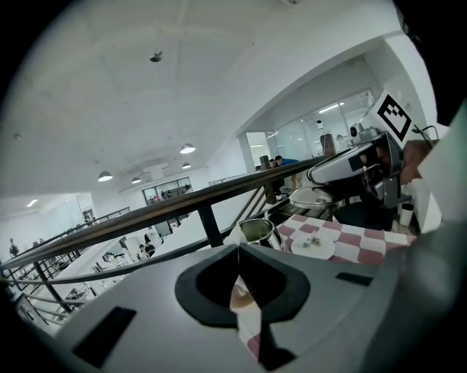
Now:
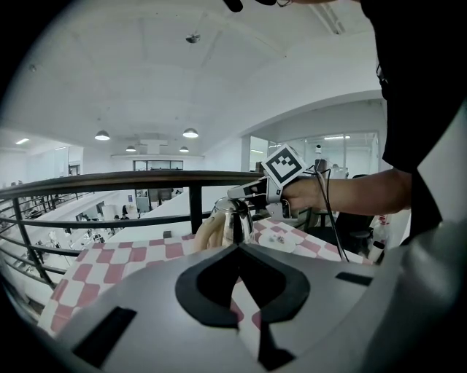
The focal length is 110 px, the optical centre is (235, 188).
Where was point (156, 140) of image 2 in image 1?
[157, 165]
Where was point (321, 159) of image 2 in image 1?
[326, 134]
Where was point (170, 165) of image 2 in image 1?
[178, 184]
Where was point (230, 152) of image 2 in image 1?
[231, 155]
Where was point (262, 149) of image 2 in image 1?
[261, 142]
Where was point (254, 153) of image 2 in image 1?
[254, 148]
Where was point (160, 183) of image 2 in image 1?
[166, 215]
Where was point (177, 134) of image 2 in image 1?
[175, 153]
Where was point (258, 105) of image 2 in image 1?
[244, 100]
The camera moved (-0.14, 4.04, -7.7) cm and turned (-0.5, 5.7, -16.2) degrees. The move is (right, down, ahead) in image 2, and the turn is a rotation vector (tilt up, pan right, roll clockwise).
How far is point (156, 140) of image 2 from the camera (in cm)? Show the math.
In image 1: (157, 165)
Lens distortion: too large to triangulate
Depth by eye ~ 473.5 cm
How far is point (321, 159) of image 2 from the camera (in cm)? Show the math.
In image 1: (326, 134)
Lens distortion: too large to triangulate
Depth by eye ~ 131.2 cm
